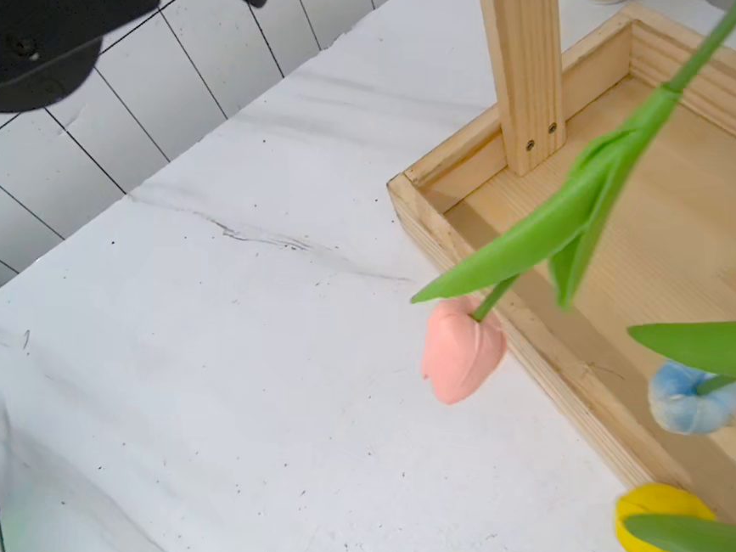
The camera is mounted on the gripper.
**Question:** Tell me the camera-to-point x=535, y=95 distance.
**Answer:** approx. 403mm

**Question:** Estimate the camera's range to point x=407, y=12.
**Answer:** approx. 630mm

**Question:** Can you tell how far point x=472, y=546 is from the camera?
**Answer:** approx. 320mm

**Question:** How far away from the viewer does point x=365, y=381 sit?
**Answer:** approx. 404mm

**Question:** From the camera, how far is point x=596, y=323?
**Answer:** approx. 363mm

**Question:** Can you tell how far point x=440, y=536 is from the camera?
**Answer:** approx. 329mm

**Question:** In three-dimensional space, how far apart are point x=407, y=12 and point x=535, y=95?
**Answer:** approx. 278mm

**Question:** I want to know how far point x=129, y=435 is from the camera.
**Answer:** approx. 449mm

